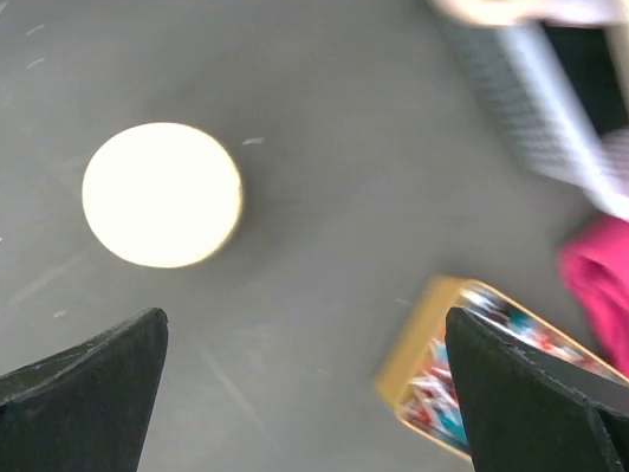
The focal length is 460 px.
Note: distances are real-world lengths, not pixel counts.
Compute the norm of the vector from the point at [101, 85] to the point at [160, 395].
roughly 0.219 metres
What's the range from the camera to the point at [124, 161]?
roughly 0.254 metres
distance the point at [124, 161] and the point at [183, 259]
roughly 0.062 metres
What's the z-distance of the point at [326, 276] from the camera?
roughly 0.353 metres
